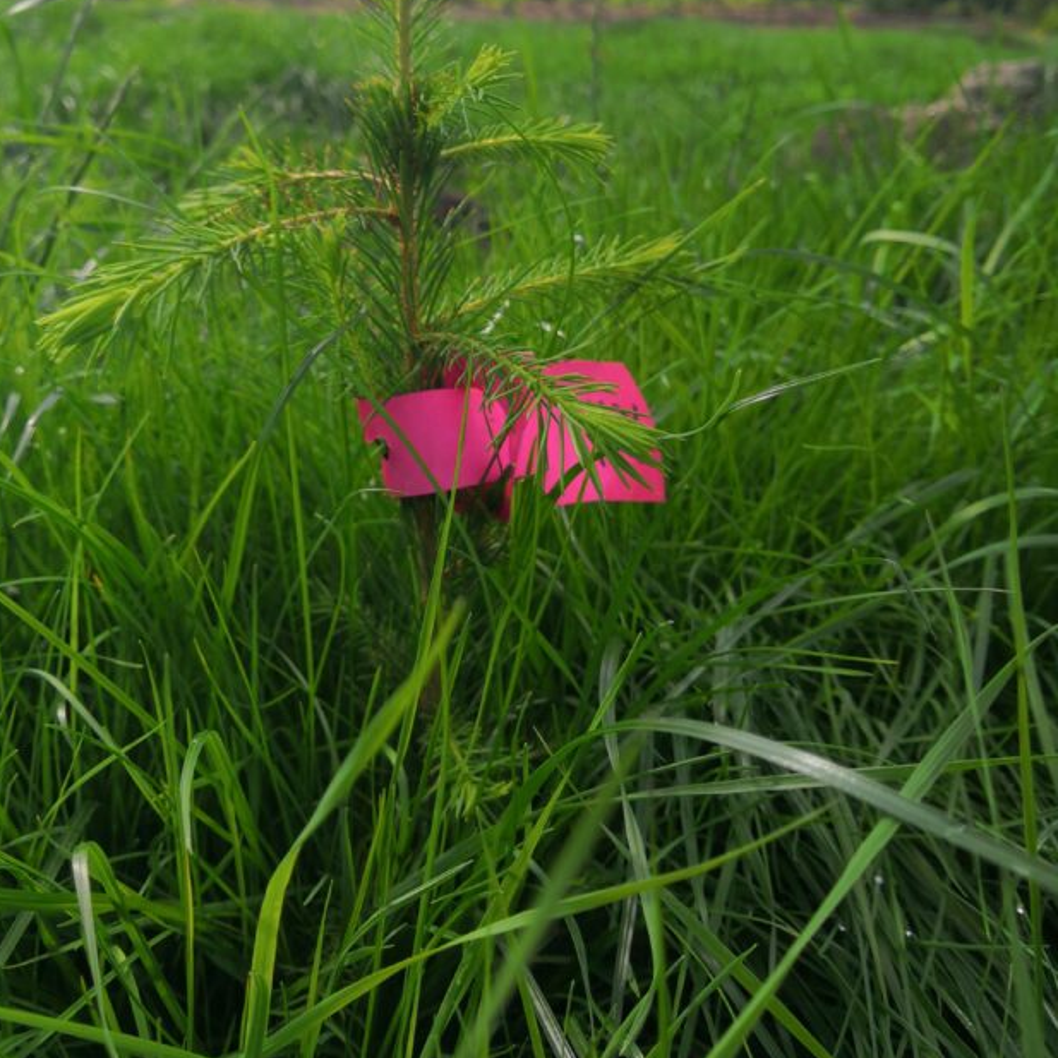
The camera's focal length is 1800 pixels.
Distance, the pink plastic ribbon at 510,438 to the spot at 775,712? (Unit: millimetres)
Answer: 148
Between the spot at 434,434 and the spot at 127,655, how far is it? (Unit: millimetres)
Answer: 142
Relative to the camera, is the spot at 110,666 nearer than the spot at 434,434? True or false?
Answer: false
